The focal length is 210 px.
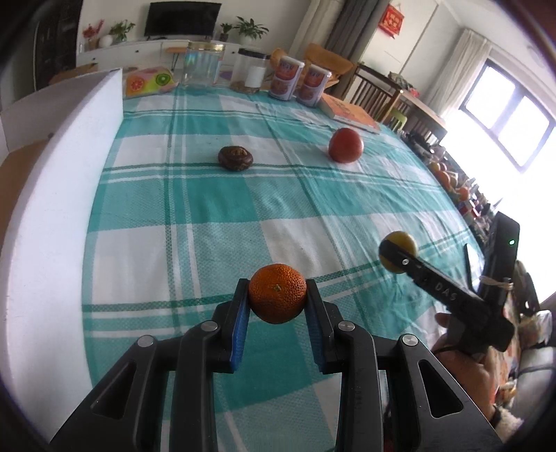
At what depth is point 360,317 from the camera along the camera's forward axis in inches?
7.88

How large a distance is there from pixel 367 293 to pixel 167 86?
0.525 meters

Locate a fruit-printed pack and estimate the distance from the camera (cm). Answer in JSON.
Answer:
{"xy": [148, 81], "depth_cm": 31.7}

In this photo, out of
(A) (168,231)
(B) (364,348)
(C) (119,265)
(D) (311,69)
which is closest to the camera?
(B) (364,348)

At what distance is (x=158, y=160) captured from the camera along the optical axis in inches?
9.39

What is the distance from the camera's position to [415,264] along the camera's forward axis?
16.6 cm

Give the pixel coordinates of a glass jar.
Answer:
[203, 66]

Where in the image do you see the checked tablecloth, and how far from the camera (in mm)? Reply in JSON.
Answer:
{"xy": [215, 223], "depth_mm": 213}

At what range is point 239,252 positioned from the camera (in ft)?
0.672

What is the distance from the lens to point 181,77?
37.2cm

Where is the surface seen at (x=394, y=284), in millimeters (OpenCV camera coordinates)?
(156, 71, 242)

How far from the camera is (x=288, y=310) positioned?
0.100 m

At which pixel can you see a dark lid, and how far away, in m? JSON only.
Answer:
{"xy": [253, 53], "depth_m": 0.381}

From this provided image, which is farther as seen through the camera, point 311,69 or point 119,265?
point 311,69

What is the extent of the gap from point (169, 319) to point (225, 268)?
0.068 meters

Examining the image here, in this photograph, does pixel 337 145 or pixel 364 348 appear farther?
pixel 337 145

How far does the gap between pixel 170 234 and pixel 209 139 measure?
0.581 feet

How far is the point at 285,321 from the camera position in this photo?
104 millimetres

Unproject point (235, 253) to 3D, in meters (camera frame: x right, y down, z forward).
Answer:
(-0.038, 0.023, 0.202)

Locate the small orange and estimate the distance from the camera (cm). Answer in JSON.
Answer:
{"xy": [277, 298], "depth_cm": 9.9}

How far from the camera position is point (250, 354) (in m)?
0.152

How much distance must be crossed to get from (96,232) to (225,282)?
0.143 meters
